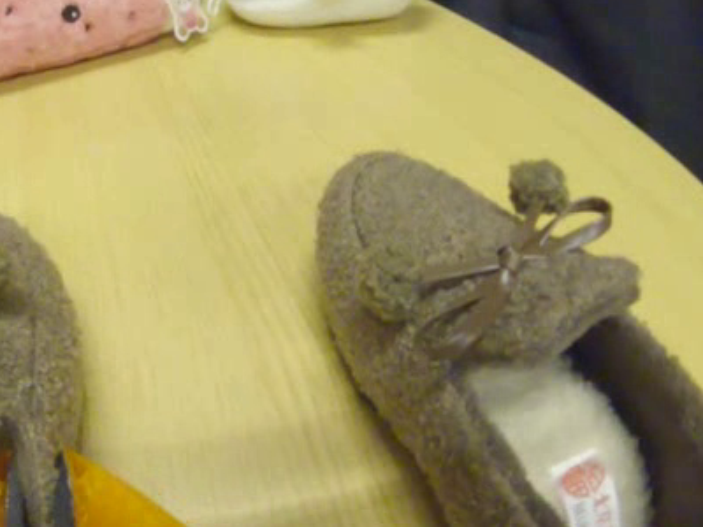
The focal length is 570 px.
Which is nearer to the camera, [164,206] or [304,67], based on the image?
[164,206]

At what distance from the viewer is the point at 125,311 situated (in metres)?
0.22

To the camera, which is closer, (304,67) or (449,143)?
(449,143)

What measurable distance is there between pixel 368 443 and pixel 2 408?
0.398 ft

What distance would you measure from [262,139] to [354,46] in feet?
0.60

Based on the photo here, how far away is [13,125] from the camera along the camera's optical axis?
1.063ft

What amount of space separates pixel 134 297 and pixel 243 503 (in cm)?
11.2

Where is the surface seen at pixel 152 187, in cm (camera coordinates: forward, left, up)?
(28.4, 10.5, 4.7)

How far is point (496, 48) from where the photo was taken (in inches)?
18.89

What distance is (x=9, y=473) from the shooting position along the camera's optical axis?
0.11 m

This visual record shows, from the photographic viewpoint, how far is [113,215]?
26.4cm

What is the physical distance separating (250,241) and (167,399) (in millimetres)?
98

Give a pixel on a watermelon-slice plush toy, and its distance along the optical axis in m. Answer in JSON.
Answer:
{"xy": [18, 7], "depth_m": 0.324}

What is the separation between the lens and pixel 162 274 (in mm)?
238

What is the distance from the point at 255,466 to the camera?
17.9 centimetres

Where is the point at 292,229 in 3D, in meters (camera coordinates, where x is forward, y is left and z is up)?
(0.270, 0.028, 0.019)

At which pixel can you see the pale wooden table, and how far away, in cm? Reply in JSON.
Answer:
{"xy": [187, 146], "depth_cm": 31.6}

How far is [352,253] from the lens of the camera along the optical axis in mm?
187

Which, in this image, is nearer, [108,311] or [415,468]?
[415,468]
